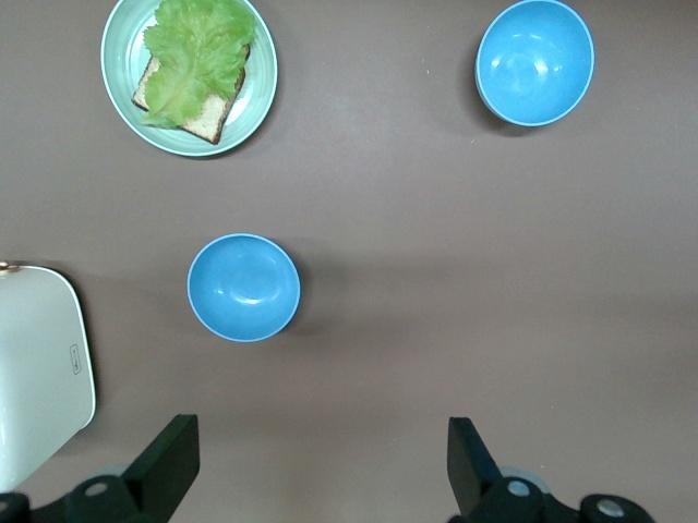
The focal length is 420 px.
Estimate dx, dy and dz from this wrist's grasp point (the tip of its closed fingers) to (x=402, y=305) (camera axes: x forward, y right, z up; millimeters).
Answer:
(408, 79, 9)

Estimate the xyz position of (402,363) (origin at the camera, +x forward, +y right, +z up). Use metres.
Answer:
(0.589, 0.070, -0.135)

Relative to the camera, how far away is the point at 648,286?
1.904 feet

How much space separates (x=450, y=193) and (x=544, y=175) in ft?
0.41

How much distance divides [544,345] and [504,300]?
0.09 m

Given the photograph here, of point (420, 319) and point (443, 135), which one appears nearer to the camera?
point (443, 135)

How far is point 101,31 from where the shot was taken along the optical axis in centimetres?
49.1

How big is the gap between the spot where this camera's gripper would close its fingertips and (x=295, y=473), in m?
0.52

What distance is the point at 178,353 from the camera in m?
0.57

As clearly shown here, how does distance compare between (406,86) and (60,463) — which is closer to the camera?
(406,86)

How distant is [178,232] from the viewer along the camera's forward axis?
0.54m

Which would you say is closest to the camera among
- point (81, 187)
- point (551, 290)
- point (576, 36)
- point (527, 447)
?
point (576, 36)

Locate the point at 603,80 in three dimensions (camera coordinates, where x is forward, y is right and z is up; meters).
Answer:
(0.524, 0.314, 0.233)

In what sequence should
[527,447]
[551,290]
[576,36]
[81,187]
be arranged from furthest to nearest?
1. [527,447]
2. [551,290]
3. [81,187]
4. [576,36]

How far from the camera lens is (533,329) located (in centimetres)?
58.7

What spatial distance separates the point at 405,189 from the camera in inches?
21.31

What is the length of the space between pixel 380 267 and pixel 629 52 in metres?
0.41

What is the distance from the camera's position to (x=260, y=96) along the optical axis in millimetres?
502

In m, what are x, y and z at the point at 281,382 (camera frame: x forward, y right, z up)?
(0.589, -0.098, -0.163)

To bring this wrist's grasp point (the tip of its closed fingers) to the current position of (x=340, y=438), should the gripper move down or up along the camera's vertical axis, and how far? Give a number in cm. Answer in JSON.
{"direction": "down", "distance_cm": 18.7}

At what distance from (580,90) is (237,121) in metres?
0.40

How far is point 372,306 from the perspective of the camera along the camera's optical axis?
57.1cm

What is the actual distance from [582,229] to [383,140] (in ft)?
0.96

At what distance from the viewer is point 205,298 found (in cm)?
51.9

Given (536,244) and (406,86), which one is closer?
(406,86)

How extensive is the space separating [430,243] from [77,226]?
453 mm

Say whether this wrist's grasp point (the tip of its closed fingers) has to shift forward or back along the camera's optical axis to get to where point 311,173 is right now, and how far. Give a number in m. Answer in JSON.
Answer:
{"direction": "forward", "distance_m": 0.369}
